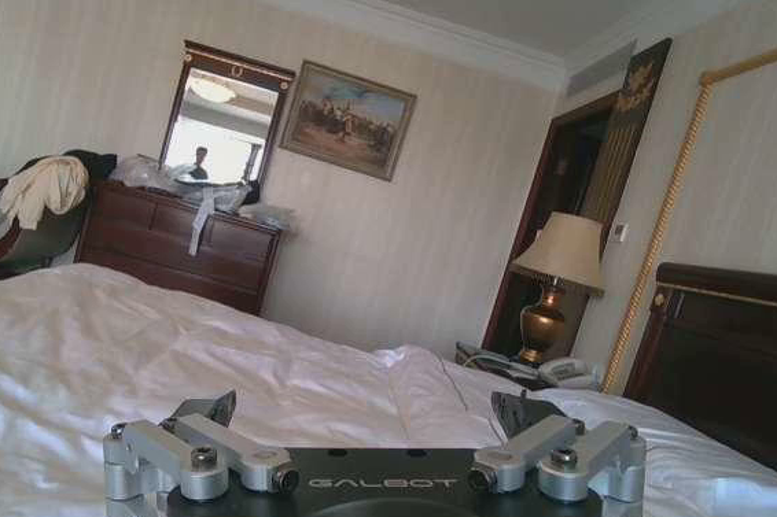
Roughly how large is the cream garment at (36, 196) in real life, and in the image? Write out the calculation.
Actual size ≈ 47.5 cm
Opposite edges: (7, 213), (84, 168)
Size in pixels = √((84 - 7)² + (213 - 168)²) = 89 px
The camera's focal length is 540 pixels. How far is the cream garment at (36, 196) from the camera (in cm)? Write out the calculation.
Depth = focal length · actual size / size in pixels = 540 · 47.5 / 89 = 288.2 cm
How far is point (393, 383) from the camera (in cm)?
149.3
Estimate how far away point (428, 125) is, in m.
3.74
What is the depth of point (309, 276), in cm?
381.3
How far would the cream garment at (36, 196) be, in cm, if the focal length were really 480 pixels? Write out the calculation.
Depth = focal length · actual size / size in pixels = 480 · 47.5 / 89 = 256.2 cm
